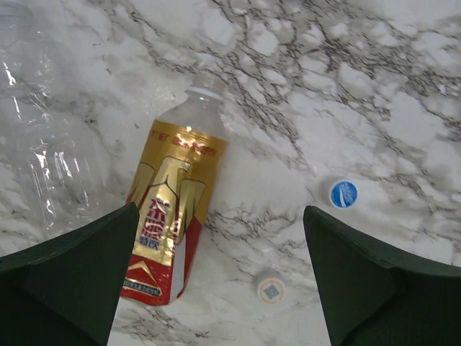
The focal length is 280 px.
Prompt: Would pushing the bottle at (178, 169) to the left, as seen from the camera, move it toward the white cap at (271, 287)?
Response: no

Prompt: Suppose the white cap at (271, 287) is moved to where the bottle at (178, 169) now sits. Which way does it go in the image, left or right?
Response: left

